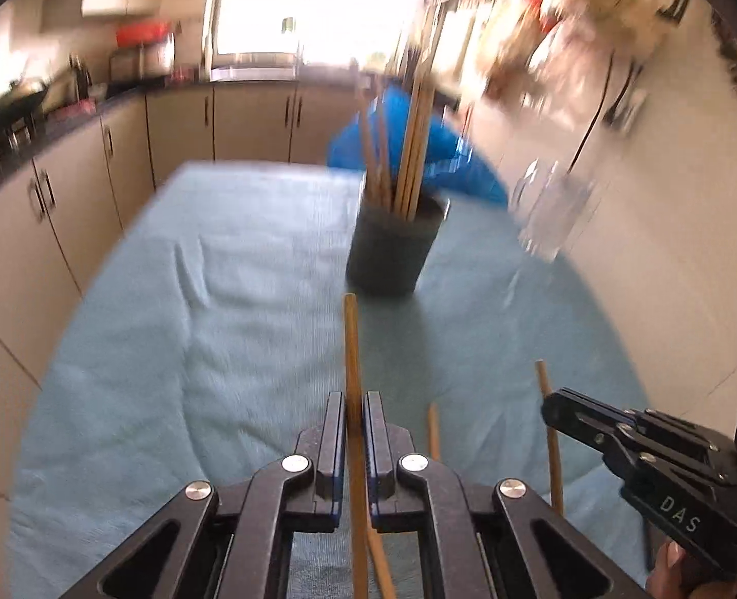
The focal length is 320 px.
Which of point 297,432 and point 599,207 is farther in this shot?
point 599,207

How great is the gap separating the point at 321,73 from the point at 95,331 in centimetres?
146.1

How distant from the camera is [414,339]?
289 mm

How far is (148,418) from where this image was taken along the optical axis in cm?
17.5

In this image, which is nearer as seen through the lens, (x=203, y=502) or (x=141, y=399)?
(x=203, y=502)

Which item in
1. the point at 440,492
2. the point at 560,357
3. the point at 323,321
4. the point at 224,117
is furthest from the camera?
the point at 224,117

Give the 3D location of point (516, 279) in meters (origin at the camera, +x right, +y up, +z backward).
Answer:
(0.207, 0.030, -0.407)

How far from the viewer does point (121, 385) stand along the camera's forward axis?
18.4 cm

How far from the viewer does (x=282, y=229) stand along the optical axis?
0.366m

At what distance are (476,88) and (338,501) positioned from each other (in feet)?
4.613

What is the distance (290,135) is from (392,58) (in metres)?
0.884

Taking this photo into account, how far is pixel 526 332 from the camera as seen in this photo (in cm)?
33.4

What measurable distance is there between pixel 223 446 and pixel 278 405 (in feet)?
0.169

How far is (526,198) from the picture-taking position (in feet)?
1.594

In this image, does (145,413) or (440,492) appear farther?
(145,413)

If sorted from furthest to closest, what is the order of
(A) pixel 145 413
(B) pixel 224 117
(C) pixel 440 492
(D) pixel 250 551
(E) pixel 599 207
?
(B) pixel 224 117
(E) pixel 599 207
(A) pixel 145 413
(C) pixel 440 492
(D) pixel 250 551

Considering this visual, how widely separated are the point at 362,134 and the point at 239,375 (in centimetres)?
22.6

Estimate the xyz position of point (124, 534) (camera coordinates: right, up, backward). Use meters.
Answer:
(-0.154, -0.146, -0.110)

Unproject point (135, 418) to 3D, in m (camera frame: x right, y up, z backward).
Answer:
(-0.169, -0.084, -0.171)

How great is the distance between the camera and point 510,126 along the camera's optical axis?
84.1cm

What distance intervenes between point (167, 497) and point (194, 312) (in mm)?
162

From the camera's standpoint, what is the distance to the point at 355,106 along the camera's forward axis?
119.3cm

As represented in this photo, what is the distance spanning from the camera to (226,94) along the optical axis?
1.056 m
